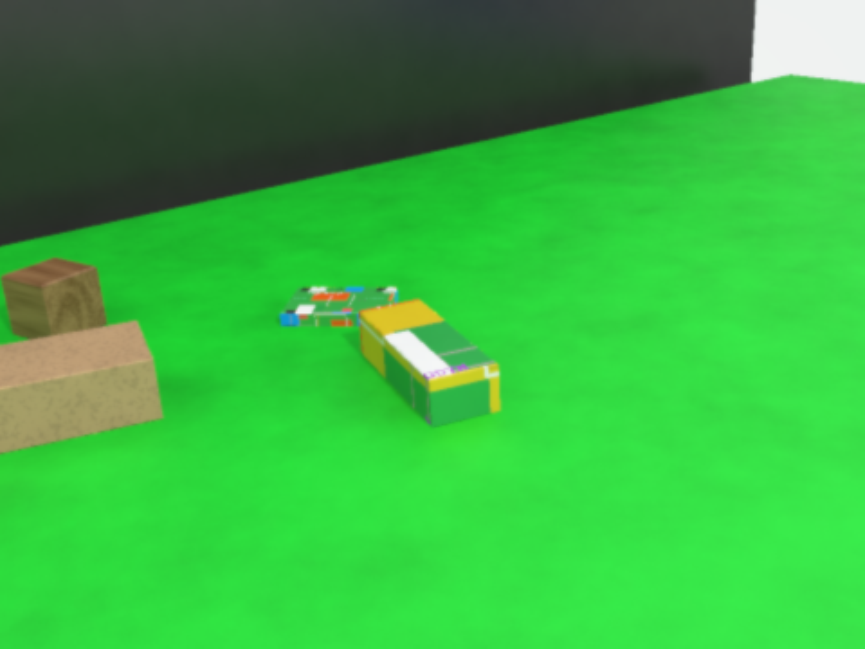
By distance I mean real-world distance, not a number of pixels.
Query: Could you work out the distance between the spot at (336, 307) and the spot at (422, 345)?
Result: 0.122 m.
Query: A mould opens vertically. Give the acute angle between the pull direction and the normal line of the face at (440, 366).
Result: 1 degree.
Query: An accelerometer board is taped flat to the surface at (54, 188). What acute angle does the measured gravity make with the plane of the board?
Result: 0 degrees.
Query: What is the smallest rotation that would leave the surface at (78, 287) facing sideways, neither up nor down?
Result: 0 degrees.
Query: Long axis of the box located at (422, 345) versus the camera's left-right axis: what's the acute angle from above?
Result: 67 degrees.
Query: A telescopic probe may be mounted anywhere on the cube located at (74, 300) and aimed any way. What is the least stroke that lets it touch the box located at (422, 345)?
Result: 0.180 m.
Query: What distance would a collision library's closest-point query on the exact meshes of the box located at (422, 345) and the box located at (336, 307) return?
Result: 0.032 m.
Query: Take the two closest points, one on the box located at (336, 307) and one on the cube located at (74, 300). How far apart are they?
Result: 0.115 m.
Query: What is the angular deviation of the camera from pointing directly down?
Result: 68 degrees.
